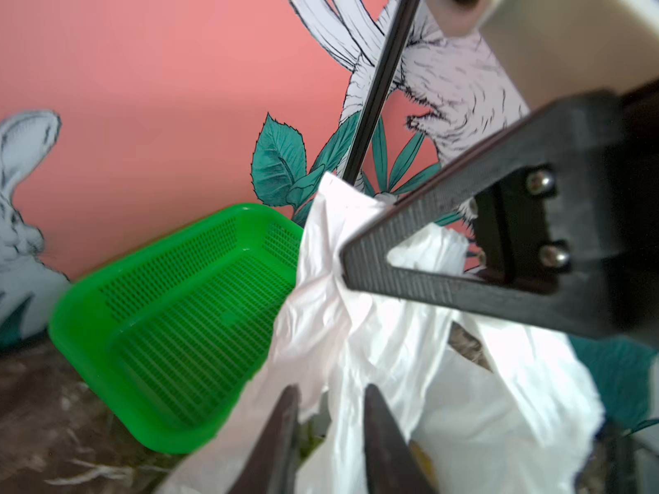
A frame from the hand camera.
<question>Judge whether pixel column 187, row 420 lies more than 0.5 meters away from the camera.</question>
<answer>Nope</answer>
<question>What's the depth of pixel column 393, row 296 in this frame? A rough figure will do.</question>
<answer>Measured from the camera, pixel column 393, row 296 is 0.09 meters away.</answer>
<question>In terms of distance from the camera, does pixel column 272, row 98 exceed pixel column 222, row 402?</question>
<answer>Yep</answer>
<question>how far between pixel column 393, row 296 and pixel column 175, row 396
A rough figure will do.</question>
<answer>As the crow flies, pixel column 393, row 296 to pixel column 175, row 396 is 0.41 meters.</answer>
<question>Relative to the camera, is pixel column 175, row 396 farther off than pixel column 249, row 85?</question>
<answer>Nope</answer>
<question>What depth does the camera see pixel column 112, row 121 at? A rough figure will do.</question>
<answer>From the lens, pixel column 112, row 121 is about 0.34 meters away.</answer>
